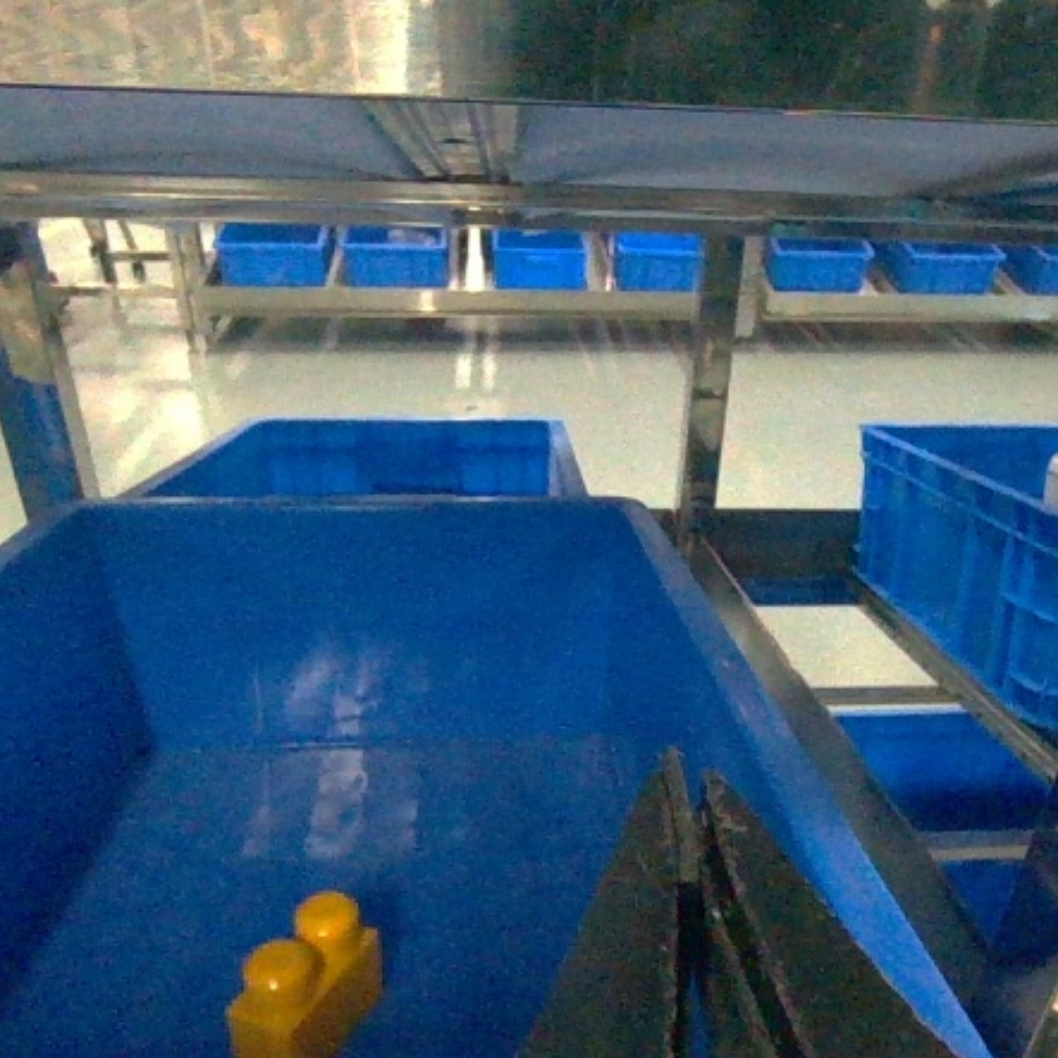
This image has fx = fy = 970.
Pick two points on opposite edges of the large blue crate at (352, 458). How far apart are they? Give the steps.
Real size ≈ 33.4 cm
Opposite edges: (185, 458), (574, 458)
Size in the image = 574 − 185 = 389 px
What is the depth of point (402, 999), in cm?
44.4
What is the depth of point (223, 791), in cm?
59.3
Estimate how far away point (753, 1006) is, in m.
0.07
